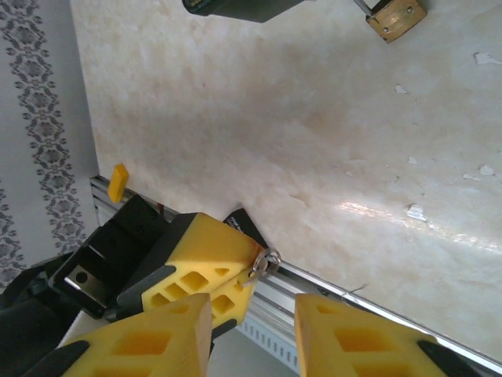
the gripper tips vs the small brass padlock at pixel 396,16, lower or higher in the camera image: Lower.
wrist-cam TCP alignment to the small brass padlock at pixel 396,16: Right 3.8in, up 3.5in.
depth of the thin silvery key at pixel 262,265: 5.5in.
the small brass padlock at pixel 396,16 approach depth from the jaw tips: 6.6in.
